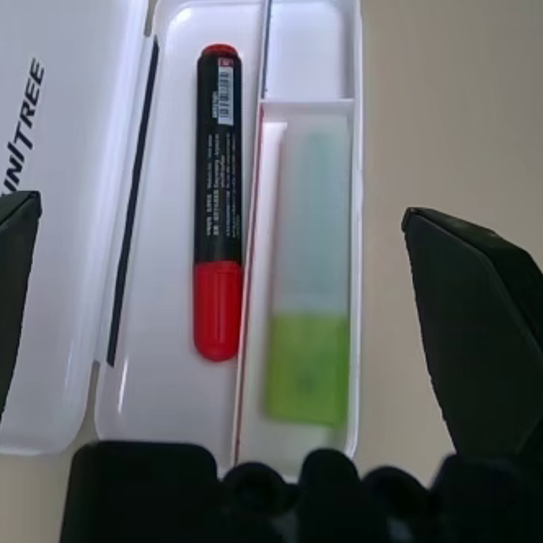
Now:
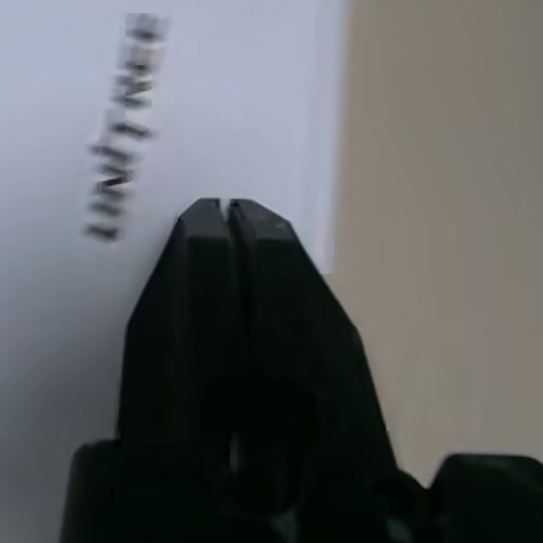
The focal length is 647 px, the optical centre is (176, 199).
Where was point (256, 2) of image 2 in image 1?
[300, 79]
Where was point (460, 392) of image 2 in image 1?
hidden
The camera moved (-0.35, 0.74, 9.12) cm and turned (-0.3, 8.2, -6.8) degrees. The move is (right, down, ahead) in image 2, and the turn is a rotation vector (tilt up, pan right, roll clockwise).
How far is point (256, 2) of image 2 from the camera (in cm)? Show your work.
Same point in image 1: (300, 79)
Lens distortion: small
With the camera's turn undone = (300, 79) rotated by (0.3, -8.2, 6.8) degrees = (219, 88)
Parallax in y = 88 − 2 = 86 px
Pixels from centre = 88 − 199 = -111 px
Depth = (focal length × move down − pixels from centre × move ahead) / parallax = (647 × 0.74 − (-111) × 9.12) / 86 = (478.78 − (-1012.32)) / 86 = 1491.1 / 86 = 17.3 cm
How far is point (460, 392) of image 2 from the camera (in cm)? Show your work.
Same point in image 1: hidden, so can't triangulate
Depth by eye ≈ 13.4 cm
